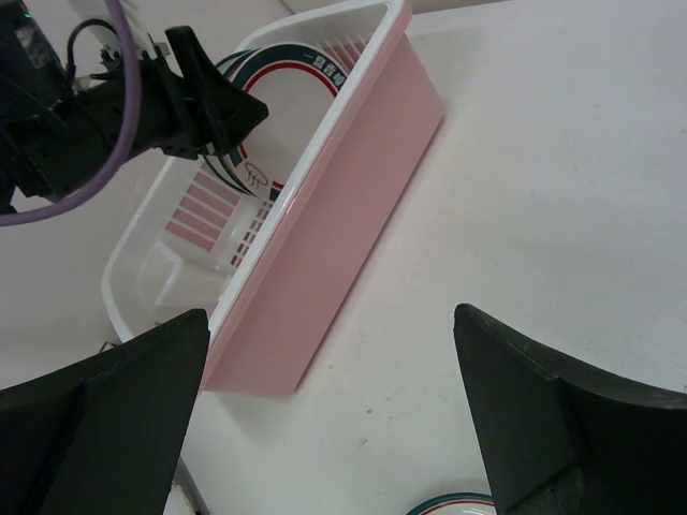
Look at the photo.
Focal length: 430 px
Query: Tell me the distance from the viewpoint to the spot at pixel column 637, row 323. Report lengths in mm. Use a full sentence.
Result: The camera is separated from the spot at pixel column 637, row 323 by 291mm.
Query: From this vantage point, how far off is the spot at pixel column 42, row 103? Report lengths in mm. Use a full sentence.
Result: The spot at pixel column 42, row 103 sits 258mm from the camera.
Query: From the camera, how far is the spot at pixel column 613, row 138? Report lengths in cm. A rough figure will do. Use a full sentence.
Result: The range from the camera to the spot at pixel column 613, row 138 is 35cm.
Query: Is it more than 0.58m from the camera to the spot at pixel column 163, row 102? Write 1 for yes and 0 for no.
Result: 0
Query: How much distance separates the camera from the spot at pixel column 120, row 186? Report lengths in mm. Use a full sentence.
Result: The depth of the spot at pixel column 120, row 186 is 730mm.
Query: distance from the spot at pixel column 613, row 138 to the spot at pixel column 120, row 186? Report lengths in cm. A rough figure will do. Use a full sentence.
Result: The spot at pixel column 613, row 138 and the spot at pixel column 120, row 186 are 72cm apart.
